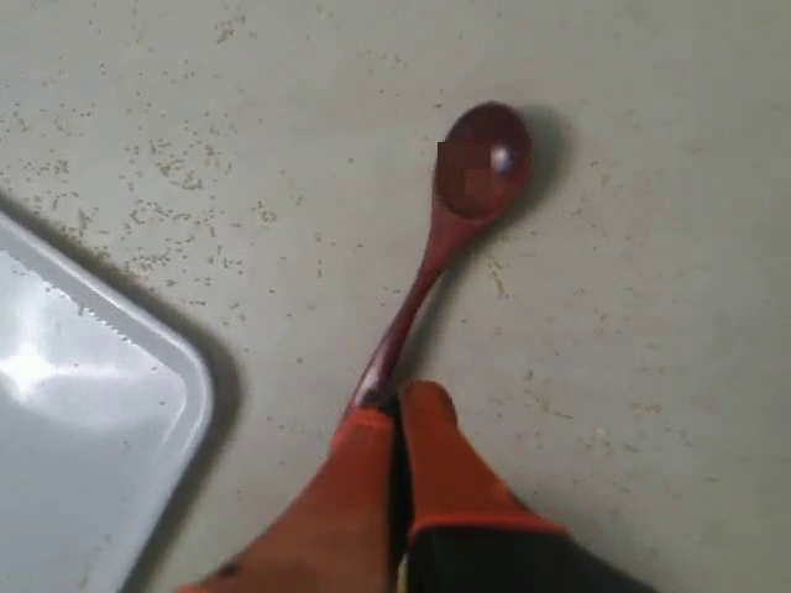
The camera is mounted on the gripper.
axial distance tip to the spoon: 15.0 centimeters.
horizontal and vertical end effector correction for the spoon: 3.8 centimeters right; 3.0 centimeters up.
